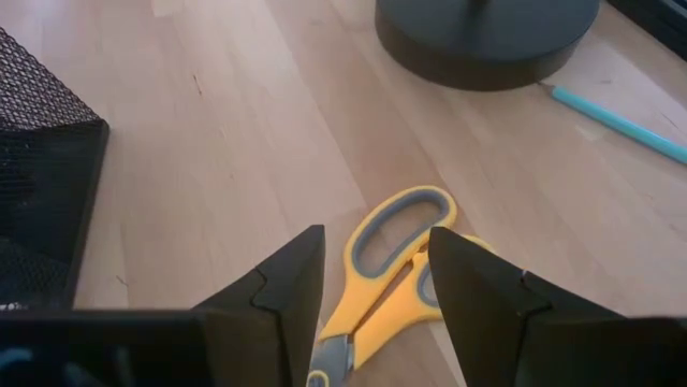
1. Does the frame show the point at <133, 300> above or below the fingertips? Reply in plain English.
The point at <133, 300> appears below the fingertips in the frame.
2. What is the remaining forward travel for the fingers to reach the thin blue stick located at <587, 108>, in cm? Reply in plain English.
The gripper's remaining advance to be level with the thin blue stick located at <587, 108> is 12.8 cm.
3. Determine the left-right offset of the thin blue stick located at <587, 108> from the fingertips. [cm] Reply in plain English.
The lateral move that lines the hand up with the thin blue stick located at <587, 108> is 14.5 cm right.
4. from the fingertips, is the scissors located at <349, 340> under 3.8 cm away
No.
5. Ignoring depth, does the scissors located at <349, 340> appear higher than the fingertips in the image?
No.
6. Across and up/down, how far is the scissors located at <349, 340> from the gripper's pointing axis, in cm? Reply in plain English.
To center the scissors located at <349, 340> on the tool axis, the gripper moves 0.8 cm left and 6.4 cm down.
